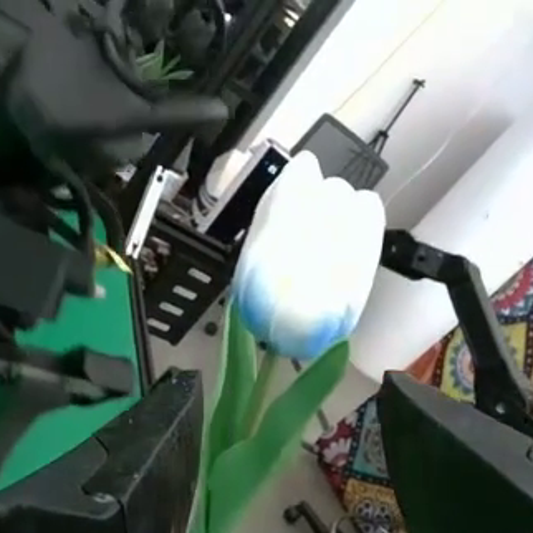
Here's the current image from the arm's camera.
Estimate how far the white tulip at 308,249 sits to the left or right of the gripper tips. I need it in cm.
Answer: Right: 0.9 cm.
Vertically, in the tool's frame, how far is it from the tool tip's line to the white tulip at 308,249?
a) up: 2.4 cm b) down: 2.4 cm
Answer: a
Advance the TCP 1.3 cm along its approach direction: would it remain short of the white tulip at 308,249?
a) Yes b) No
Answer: a
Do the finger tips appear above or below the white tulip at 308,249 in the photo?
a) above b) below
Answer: b
